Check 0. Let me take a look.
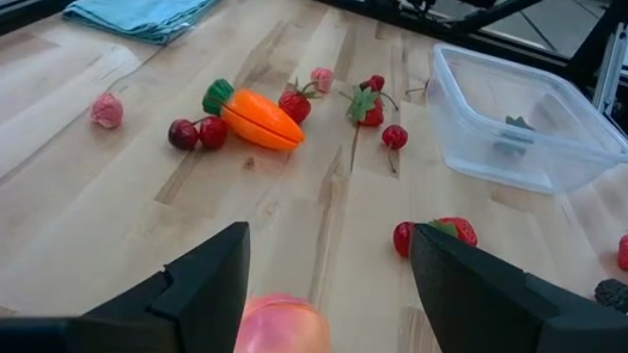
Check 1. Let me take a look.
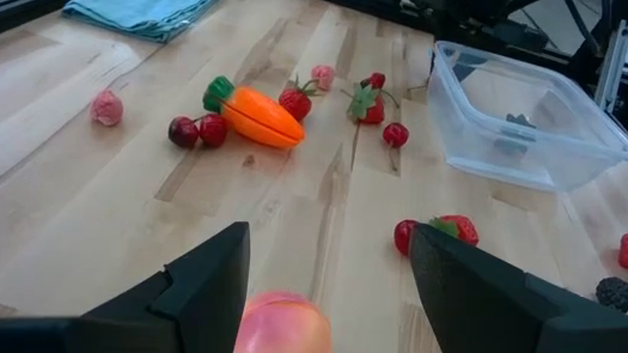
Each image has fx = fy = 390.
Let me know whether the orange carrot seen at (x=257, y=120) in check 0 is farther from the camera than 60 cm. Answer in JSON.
{"result": false}
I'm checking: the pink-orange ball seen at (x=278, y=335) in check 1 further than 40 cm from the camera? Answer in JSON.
{"result": false}
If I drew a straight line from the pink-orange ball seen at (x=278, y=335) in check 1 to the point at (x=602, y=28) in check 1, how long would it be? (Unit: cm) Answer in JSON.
{"result_cm": 75.5}
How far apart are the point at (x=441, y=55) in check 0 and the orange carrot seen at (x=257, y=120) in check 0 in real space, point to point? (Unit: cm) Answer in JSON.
{"result_cm": 25.3}
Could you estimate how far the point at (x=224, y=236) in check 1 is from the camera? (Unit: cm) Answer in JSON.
{"result_cm": 9.4}
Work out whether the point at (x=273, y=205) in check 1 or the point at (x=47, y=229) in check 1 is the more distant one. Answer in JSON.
{"result": "point at (x=273, y=205) in check 1"}
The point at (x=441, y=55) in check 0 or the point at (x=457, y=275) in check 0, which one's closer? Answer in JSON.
{"result": "point at (x=457, y=275) in check 0"}
